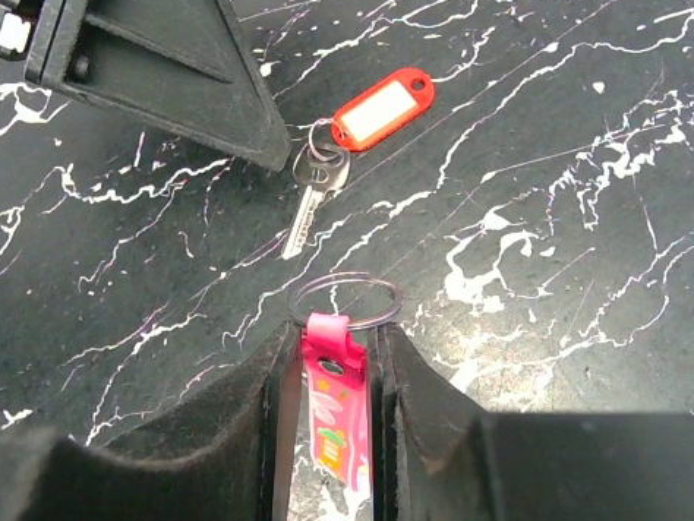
Which has less clearance from the photo's top edge, the red tag located at (403, 95) or the pink tag located at (334, 359)?
=> the red tag
Imagine walking toward the camera from a point far beyond both objects along its line of sight. Which would you reach second, the pink tag located at (334, 359) or the metal key located at (328, 176)?
=> the pink tag
